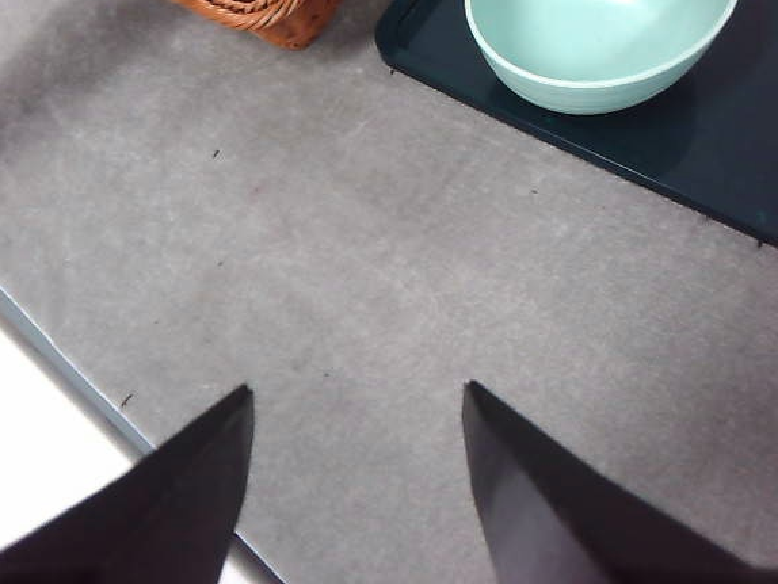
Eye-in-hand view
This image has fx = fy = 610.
[request] For the gripper to line up with the dark tray at (724, 152), what vertical move in the gripper frame is needed in centimeters?
[reply] up 1.2 cm
[request] State the lateral offset of the dark tray at (724, 152) with respect to the gripper tips. (in centimeters)
[reply] right 17.7 cm
[request] Describe the move, relative to the hand, that would put the fingertips at the teal bowl at (602, 15). (in centimeters)
[reply] right 13.7 cm, up 7.4 cm, forward 26.2 cm
[request] How much further along its pointing direction must the tool tip go to reach the level of the dark tray at (724, 152) in centimeters?
[reply] approx. 18.9 cm
